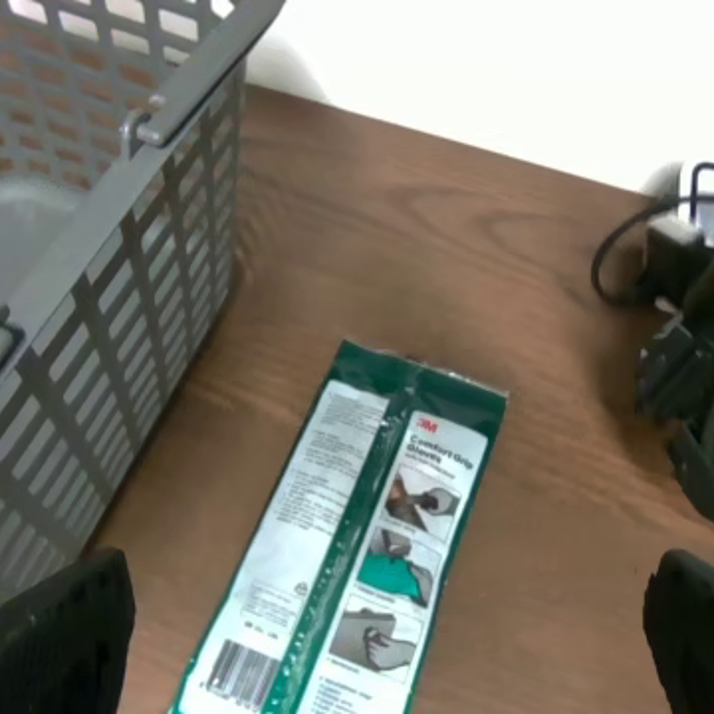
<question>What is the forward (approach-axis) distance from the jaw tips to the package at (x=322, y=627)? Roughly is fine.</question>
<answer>Approximately 9 in.</answer>
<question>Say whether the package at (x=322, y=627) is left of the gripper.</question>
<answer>Yes.</answer>
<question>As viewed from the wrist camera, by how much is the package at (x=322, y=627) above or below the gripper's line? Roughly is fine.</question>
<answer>10 in down.</answer>
